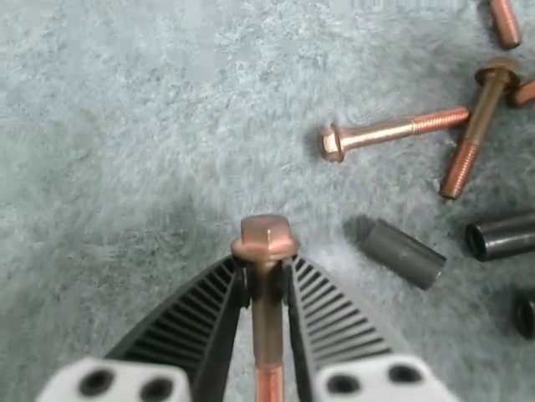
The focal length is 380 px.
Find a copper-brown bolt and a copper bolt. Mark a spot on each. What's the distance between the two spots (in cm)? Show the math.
Copper-brown bolt: at (498, 77), depth ≈ 18.6 cm
Copper bolt: at (266, 243), depth ≈ 12.0 cm
Difference in the image plane ≈ 13.6 cm
Depth difference = 18.6 - 12.0 = 6.6 cm
Straight-line distance = √(difference in the image plane² + depth difference²) = √(13.6² + 6.6²) = 15.1 cm
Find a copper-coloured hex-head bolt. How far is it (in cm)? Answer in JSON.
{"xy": [504, 17], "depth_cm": 20.1}
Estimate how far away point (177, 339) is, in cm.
8.9
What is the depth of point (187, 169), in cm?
20.6
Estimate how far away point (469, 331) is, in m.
0.17
